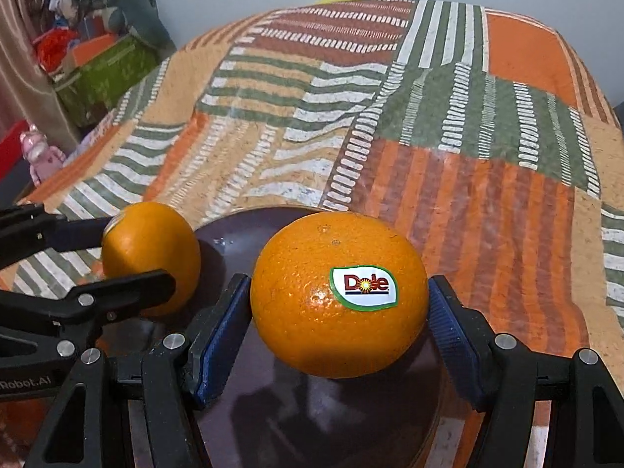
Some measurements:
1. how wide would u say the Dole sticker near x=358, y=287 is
1.3 centimeters
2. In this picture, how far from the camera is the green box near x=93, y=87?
94.2 centimeters
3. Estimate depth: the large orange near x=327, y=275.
8.9 centimeters
